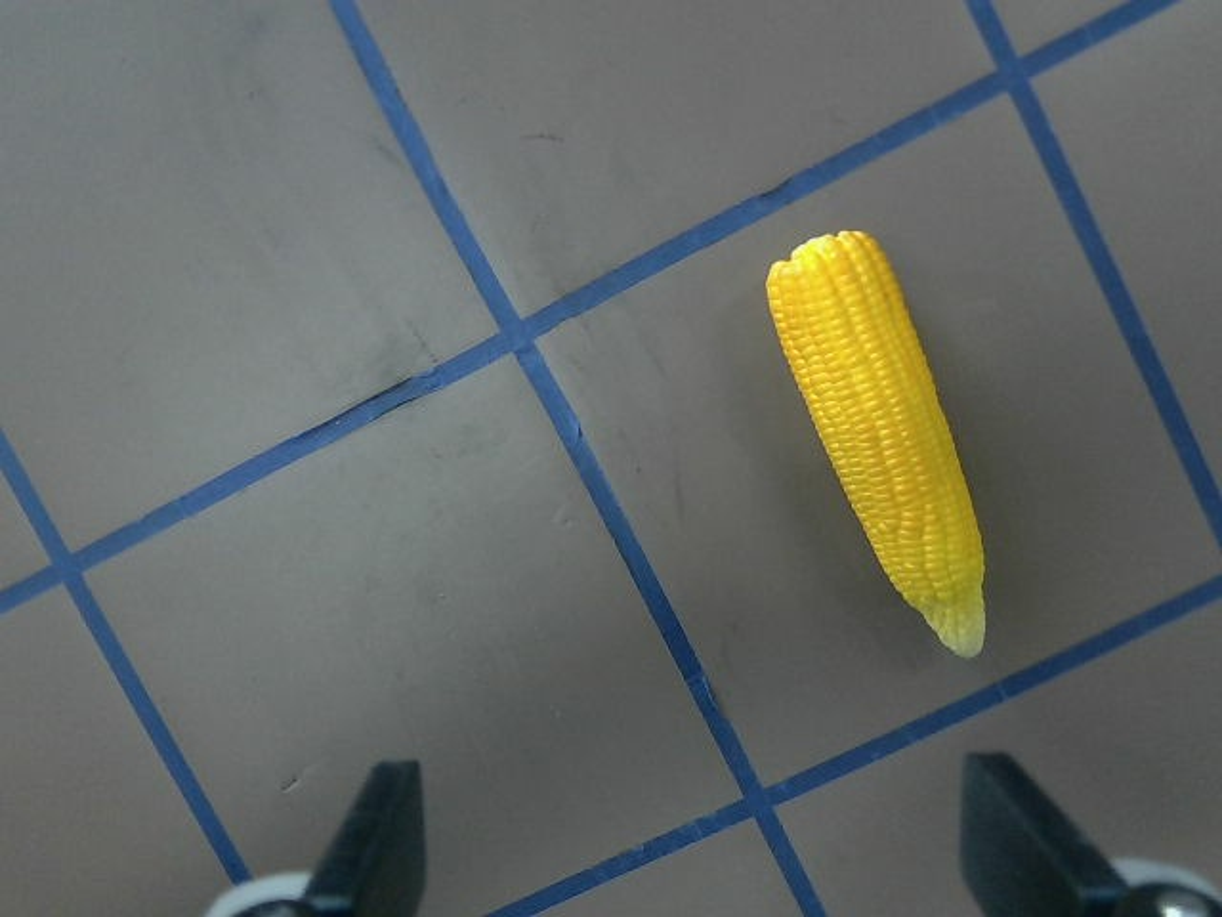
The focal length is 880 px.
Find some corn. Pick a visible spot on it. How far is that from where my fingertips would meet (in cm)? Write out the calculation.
Where the fingertips would meet: pixel (684, 779), depth ~ 16.0 cm
Corn: pixel (846, 333), depth ~ 34.5 cm
Ahead = object depth - fingertip depth = 34.5 - 16.0 = 18.5 cm
Right of the fingertips ~ 7.7 cm
Down from the fingertips ~ -10.7 cm
Straight-line distance = sqrt(ahead**2 + right**2 + down**2) = sqrt(18.5**2 + 7.7**2 + (-10.7)**2) = 22.7 cm
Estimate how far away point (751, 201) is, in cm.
38.5
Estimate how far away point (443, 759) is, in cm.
41.5
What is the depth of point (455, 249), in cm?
39.2
